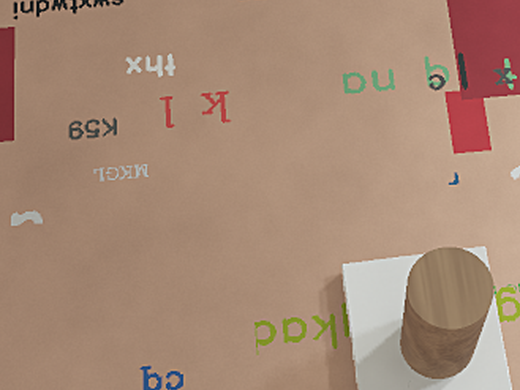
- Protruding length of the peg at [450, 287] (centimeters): 5.9cm
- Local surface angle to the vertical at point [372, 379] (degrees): 90°
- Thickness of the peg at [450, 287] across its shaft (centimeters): 2.7cm
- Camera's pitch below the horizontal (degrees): 65°
